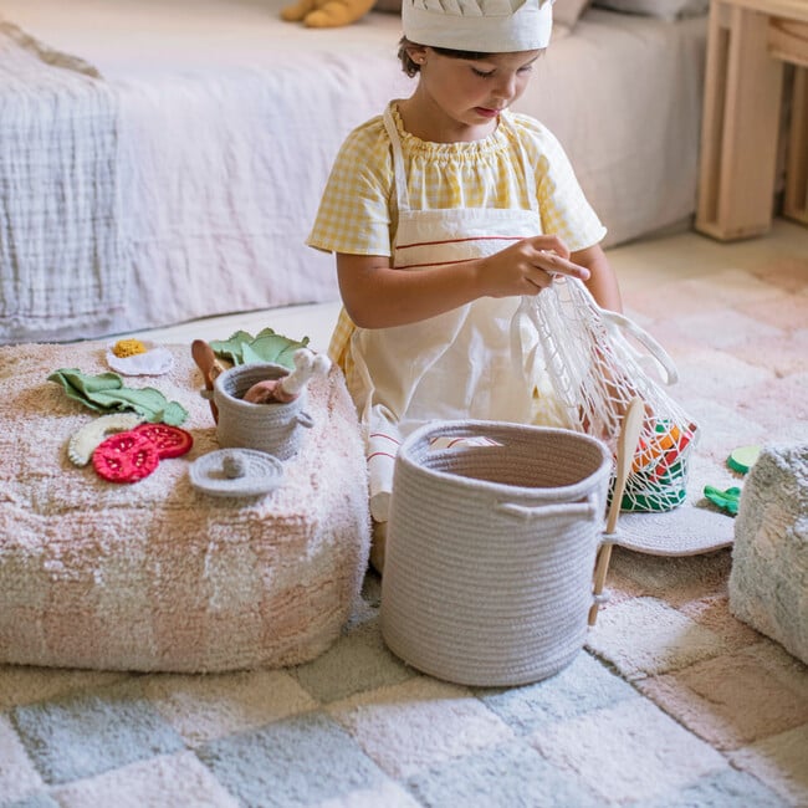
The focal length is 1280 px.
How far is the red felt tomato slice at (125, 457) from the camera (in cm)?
131.6
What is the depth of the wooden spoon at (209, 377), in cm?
138.4
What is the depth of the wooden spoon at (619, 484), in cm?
131.4
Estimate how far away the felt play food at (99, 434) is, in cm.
136.2
